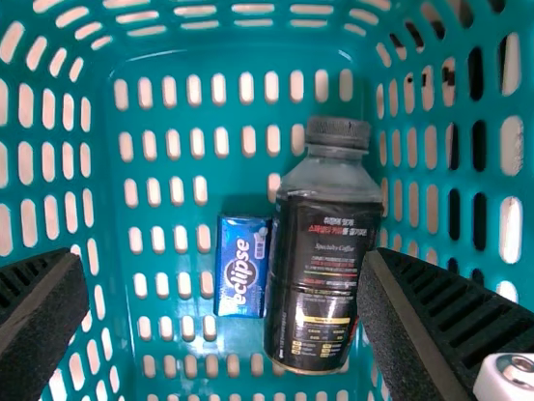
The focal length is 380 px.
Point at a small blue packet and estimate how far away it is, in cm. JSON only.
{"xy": [241, 266], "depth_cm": 27.3}
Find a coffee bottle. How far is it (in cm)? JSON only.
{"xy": [322, 280], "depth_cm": 22.8}
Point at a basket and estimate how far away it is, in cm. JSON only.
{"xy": [231, 53], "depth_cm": 26.7}
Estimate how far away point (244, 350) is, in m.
0.312
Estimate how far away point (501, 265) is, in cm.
15.1
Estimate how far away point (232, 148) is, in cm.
28.0
